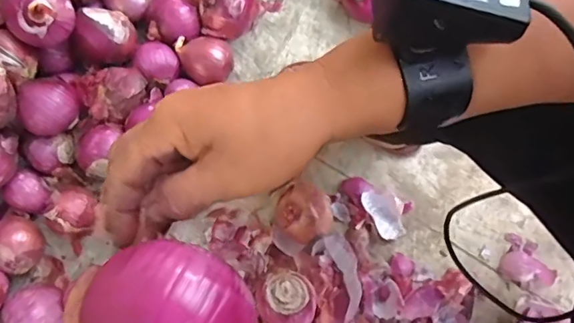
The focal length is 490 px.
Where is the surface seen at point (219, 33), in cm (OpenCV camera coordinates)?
(-10.3, -19.8, 74.8)

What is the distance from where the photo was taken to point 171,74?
2.474 feet

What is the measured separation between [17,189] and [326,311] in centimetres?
48.9

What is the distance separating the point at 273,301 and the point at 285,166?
466 mm

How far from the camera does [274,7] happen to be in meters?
0.83

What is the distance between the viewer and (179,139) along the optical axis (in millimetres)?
241

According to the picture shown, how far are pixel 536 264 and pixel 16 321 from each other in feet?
2.44

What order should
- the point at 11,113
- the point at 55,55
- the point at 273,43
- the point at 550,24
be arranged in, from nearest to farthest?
the point at 550,24
the point at 11,113
the point at 55,55
the point at 273,43

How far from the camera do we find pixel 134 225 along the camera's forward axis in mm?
264

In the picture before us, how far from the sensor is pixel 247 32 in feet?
2.60

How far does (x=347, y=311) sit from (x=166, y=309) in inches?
21.45

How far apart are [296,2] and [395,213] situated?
39.1 cm

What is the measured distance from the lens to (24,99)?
671 mm

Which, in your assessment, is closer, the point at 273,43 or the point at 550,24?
the point at 550,24

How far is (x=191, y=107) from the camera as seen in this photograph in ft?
0.78

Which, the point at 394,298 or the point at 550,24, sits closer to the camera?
the point at 550,24

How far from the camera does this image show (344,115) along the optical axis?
0.24 meters

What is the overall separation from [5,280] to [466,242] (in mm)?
673

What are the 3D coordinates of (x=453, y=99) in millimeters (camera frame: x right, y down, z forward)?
(86, -32, 249)

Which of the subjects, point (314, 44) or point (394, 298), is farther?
point (314, 44)

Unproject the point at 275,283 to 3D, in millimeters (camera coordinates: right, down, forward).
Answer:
(-15, 170, 678)

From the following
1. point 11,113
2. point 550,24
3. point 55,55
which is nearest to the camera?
point 550,24

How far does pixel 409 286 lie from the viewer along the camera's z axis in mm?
718
